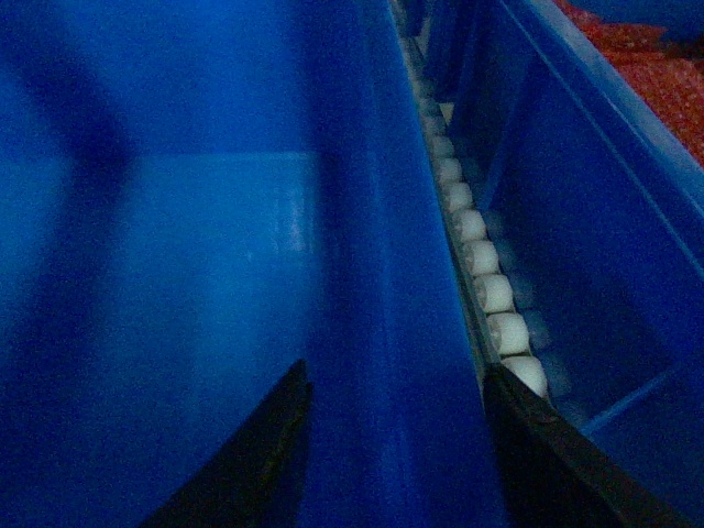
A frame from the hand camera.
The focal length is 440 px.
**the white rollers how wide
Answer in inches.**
1.1 in

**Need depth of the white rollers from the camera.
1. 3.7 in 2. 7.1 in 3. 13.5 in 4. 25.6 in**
3

